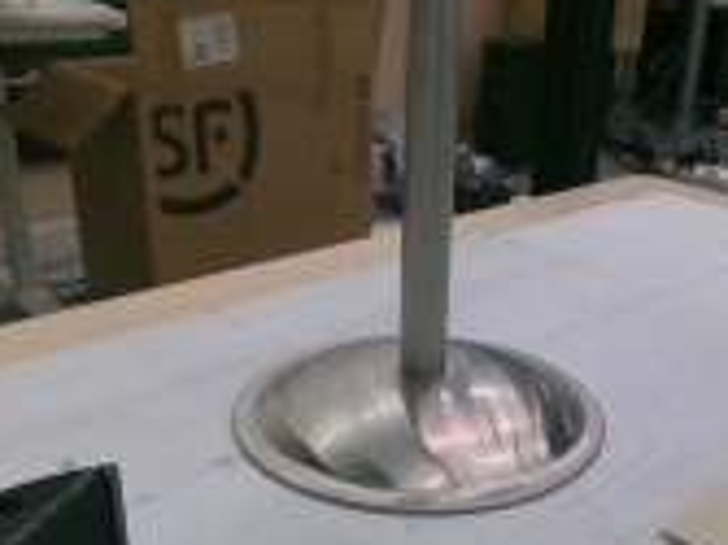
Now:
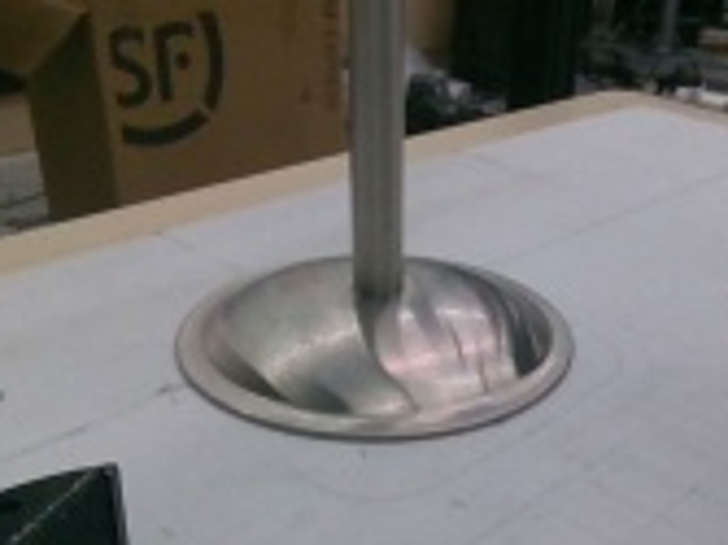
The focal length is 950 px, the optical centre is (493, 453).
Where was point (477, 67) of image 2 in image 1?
[501, 142]
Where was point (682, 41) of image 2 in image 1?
[700, 120]
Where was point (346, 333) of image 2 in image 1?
[390, 411]
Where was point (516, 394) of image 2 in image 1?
[551, 472]
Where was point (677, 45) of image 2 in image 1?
[696, 124]
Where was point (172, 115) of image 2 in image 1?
[208, 186]
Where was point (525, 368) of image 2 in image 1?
[559, 447]
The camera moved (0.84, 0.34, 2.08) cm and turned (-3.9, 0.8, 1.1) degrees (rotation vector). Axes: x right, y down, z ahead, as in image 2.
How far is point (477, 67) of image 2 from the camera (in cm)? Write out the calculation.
In image 1: (501, 142)
Lens distortion: small
With the camera's turn undone = (501, 142) rotated by (3.9, -0.8, -1.1) degrees = (481, 69)
Disparity in x = 481 − 477 = 4 px, too small to triangulate
Depth by eye ≈ 306.7 cm
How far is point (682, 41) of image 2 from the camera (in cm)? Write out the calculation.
In image 1: (700, 120)
Lens distortion: small
With the camera's turn undone = (700, 120) rotated by (3.9, -0.8, -1.1) degrees = (684, 43)
Disparity in x = 684 − 682 = 2 px, too small to triangulate
Depth by eye ≈ 368.9 cm
